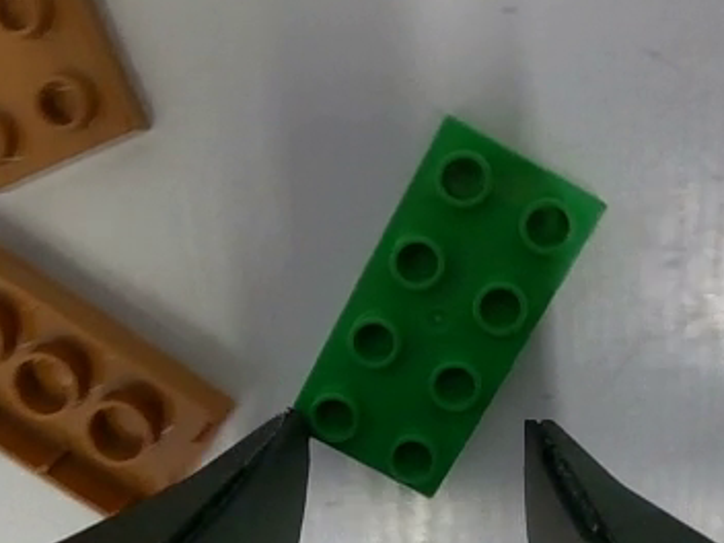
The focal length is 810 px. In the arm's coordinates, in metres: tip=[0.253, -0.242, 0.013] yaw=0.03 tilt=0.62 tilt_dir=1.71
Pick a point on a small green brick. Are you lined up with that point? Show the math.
Small green brick: at (482, 241)
Where the gripper would land if it went straight down: (413, 436)
Offset right in the picture ≈ 0.012 m
Offset up in the picture ≈ 0.036 m
Picture right, in the arm's axes = (cos(yaw), sin(yaw)) = (cos(0.03), sin(0.03)) = (1.000, 0.030)
Picture up, in the arm's axes = (-sin(yaw), cos(yaw)) = (-0.030, 1.000)
Move = offset right * picture right + offset up * picture up = 0.012 * (1.000, 0.030) + 0.036 * (-0.030, 1.000) = (0.011, 0.036) m
Goal = tip + move = (0.253, -0.242) + (0.011, 0.036) = (0.264, -0.206) m
Length of the move = sqrt(0.011^2 + 0.036^2) = 0.038 m
Lined up (within 0.02 m)? 0.038 >= 0.02, so no
